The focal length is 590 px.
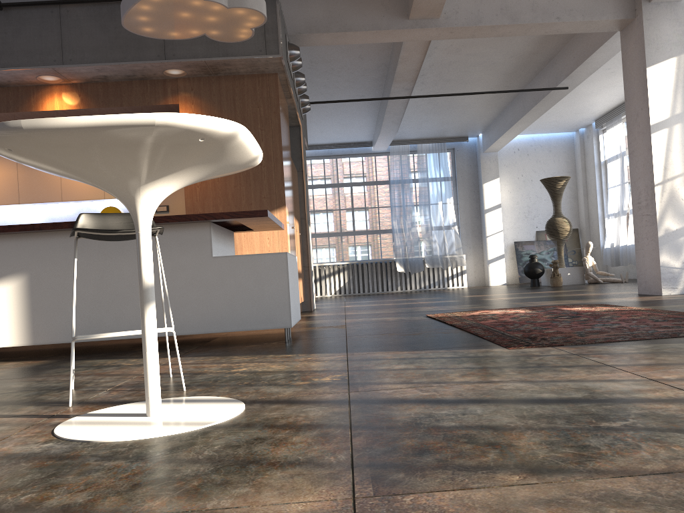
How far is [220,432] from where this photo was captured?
5.86ft

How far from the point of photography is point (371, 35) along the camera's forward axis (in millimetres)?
7150

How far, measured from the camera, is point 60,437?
184cm

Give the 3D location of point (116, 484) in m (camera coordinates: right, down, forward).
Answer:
(-0.58, 0.50, 1.36)

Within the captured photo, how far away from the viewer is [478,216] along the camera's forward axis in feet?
52.1

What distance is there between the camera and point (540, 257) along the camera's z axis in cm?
1573

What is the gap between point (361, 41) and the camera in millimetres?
7314

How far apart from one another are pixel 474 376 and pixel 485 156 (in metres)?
13.8

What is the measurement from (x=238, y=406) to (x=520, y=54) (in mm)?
9209

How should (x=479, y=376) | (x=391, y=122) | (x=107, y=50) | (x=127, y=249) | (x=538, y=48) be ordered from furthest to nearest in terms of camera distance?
(x=391, y=122), (x=538, y=48), (x=107, y=50), (x=127, y=249), (x=479, y=376)

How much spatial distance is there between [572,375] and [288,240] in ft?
14.7

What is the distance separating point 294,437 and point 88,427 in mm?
764

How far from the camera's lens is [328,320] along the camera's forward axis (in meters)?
6.40

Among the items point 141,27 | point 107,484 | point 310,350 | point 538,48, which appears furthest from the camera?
point 538,48

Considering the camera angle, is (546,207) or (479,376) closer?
(479,376)

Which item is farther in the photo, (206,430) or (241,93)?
(241,93)

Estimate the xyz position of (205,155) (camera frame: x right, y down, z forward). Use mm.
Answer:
(-526, -369, 1922)

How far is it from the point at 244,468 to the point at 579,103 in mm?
13315

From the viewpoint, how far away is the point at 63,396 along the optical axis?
2612 mm

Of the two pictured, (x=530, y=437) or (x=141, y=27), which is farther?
(x=141, y=27)

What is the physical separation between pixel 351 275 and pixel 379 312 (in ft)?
26.8

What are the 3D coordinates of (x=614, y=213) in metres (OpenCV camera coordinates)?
(5.88, -1.33, 14.05)

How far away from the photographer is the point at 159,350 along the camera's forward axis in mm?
4351
